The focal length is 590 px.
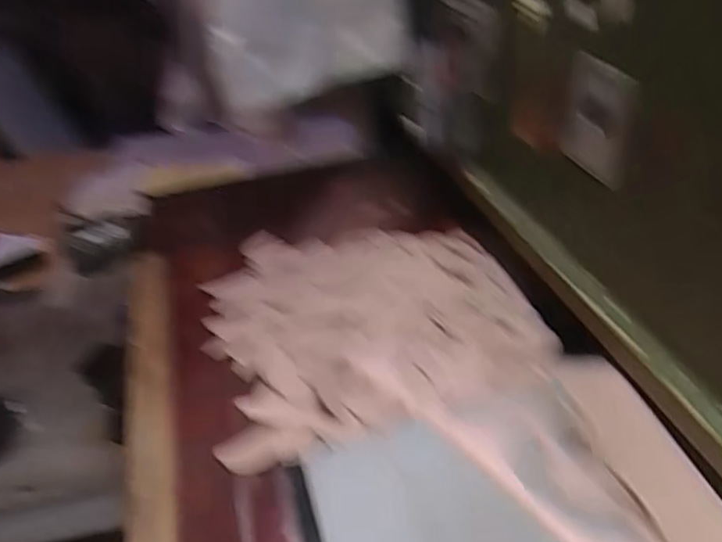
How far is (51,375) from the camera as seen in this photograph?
1369 millimetres

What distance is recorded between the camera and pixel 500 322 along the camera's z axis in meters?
0.58

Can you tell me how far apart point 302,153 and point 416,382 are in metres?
0.70

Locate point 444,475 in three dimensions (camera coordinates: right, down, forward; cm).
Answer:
(6.7, 16.3, 46.8)

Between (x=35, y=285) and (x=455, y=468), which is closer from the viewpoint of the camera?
(x=455, y=468)

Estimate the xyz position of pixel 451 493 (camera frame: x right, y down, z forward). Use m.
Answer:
(0.071, 0.173, 0.456)

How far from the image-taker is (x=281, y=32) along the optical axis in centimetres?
58.4

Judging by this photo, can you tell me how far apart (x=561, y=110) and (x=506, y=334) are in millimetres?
218

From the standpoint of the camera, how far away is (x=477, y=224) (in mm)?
766

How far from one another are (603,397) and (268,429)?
0.28m

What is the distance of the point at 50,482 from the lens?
1.29 meters

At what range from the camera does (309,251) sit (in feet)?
2.46

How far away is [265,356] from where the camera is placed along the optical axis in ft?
1.88

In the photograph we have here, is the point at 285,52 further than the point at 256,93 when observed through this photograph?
No

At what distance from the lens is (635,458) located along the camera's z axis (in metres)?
0.44

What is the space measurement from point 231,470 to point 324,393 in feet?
0.33

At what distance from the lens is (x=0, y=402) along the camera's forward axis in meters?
1.34

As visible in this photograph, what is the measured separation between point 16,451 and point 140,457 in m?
1.01

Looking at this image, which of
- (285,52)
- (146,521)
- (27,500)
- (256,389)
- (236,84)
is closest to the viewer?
(146,521)

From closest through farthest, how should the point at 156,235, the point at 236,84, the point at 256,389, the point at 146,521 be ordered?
1. the point at 146,521
2. the point at 256,389
3. the point at 236,84
4. the point at 156,235

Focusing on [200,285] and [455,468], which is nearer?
[455,468]

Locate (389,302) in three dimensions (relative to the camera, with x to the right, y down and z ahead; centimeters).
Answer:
(3.0, 3.3, 61.4)

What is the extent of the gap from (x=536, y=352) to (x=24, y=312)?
1.35 meters
